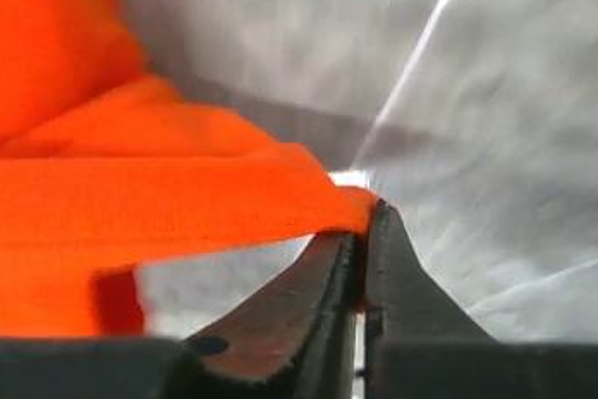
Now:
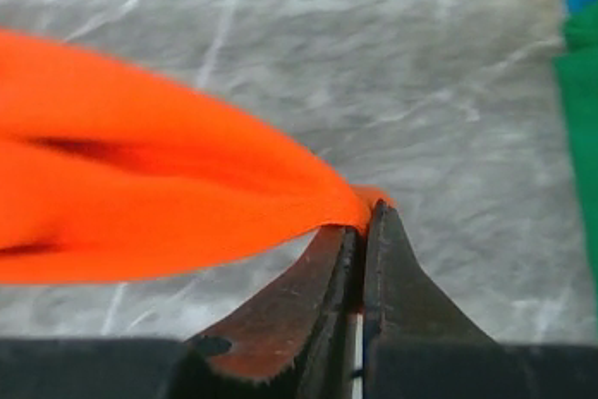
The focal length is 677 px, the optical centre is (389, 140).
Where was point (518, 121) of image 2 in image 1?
out of view
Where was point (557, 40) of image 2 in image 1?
out of view
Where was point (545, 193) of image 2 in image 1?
out of view
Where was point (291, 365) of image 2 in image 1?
on the gripper
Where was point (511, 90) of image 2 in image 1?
out of view
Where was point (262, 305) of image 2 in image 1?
on the gripper
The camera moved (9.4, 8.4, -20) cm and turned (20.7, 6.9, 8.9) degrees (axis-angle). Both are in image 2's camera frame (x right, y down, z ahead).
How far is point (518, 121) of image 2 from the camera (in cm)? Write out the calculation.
Same point in image 1: out of view, so can't triangulate
Estimated depth ≈ 38.0 cm
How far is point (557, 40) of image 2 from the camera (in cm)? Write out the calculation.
Same point in image 1: out of view, so can't triangulate
Estimated depth ≈ 38.4 cm
